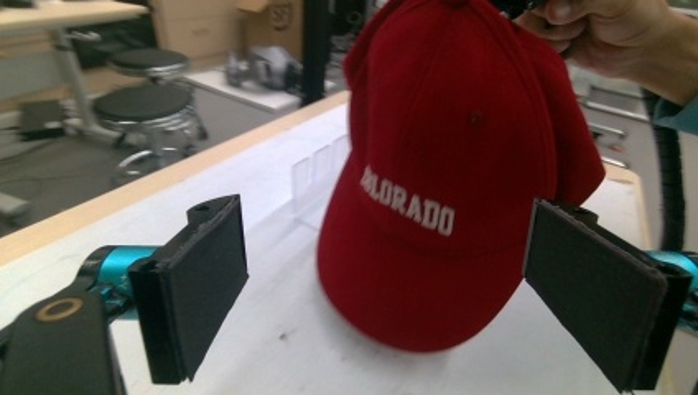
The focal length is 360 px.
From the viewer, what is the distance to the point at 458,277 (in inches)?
8.74

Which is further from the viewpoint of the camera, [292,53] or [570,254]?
[292,53]

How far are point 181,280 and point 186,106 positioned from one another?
130.6cm

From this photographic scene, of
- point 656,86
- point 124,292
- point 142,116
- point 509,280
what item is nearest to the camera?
point 124,292

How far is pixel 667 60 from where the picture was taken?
234 millimetres

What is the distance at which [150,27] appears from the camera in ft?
8.097

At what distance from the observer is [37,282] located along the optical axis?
304 millimetres

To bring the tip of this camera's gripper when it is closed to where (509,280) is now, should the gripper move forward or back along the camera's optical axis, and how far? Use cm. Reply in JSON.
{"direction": "forward", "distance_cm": 10.3}

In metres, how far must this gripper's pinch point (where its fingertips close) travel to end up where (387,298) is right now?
0.144

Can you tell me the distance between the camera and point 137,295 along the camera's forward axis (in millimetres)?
65

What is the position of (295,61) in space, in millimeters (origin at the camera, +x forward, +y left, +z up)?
(2478, 374, 945)

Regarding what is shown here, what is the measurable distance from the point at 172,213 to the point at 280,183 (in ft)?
0.430

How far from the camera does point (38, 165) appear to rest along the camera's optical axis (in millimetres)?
1605

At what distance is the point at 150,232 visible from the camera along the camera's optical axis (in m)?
0.365

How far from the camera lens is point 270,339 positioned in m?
0.279

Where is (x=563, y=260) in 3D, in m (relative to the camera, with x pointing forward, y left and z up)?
(0.086, -0.052, -0.015)

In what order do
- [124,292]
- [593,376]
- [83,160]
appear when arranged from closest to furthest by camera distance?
[124,292] → [593,376] → [83,160]

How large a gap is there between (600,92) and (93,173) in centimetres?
385.4

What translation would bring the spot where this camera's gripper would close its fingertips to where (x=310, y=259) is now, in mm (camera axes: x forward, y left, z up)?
(239, 48, -53)

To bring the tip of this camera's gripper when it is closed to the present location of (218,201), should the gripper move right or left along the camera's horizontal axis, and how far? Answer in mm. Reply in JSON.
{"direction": "left", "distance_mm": 45}

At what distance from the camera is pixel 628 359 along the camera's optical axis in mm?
66

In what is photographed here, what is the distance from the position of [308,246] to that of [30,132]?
83.35 inches

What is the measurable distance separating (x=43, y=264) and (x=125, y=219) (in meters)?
0.079

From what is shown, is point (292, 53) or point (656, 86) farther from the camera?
point (292, 53)

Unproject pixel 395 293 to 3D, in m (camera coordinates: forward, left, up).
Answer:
(0.239, -0.031, -0.064)

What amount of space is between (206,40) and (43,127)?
139.1 cm

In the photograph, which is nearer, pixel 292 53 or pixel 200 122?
pixel 200 122
